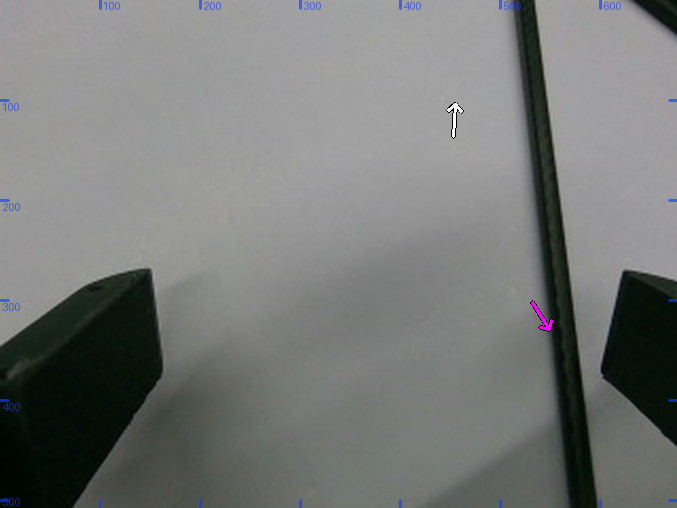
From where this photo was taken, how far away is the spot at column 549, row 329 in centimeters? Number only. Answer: 11.1
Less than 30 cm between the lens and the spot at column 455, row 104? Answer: yep
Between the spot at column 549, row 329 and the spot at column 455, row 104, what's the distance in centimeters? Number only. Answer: 6.9
